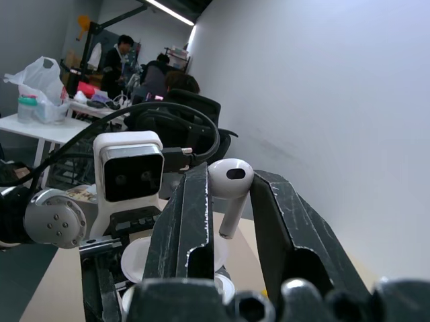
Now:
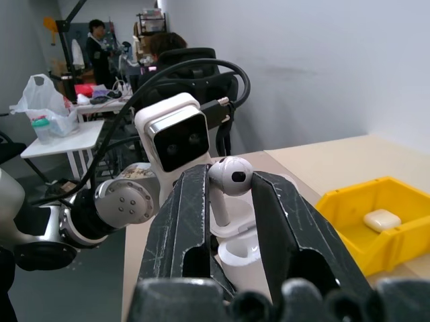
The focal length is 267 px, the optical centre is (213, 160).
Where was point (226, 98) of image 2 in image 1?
moved
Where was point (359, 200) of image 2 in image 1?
hidden
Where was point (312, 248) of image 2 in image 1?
on the gripper
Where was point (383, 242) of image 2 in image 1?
out of view
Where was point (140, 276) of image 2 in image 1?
on the gripper
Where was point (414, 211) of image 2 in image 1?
out of view
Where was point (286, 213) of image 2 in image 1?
on the gripper
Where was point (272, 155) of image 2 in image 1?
hidden
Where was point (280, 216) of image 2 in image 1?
on the gripper
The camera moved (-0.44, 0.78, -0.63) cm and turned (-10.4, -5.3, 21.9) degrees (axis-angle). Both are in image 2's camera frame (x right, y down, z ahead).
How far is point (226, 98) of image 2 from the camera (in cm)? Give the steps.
Match in image 1: it moved, so can't triangulate
Estimated depth: about 21.0 cm
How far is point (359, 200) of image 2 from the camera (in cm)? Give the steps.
Match in image 1: hidden, so can't triangulate
Estimated depth: about 42.6 cm
